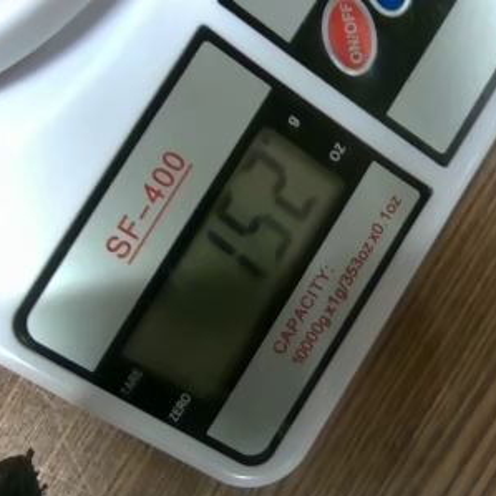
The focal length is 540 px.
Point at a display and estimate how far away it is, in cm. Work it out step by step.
Position in the image: (277, 204)
Edges: (168, 379), (308, 155)
Apparent size = sqrt((308 - 168)^2 + (379 - 155)^2) = 264 px
Physical size: about 5.1 cm
Distance = focal length * physical size / apparent size = 540 * 5.1 / 264 = 10.4 cm
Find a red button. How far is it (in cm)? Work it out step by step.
Position in the image: (347, 25)
Edges: (324, 38), (375, 38)
Apparent size = 375 - 324 = 51 px
Physical size: about 1.0 cm
Distance = focal length * physical size / apparent size = 540 * 1.0 / 51 = 10.6 cm
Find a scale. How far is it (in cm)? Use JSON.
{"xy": [156, 214], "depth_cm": 10.1}
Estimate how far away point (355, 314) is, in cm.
11.0
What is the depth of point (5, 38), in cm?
8.6
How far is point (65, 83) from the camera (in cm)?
9.6
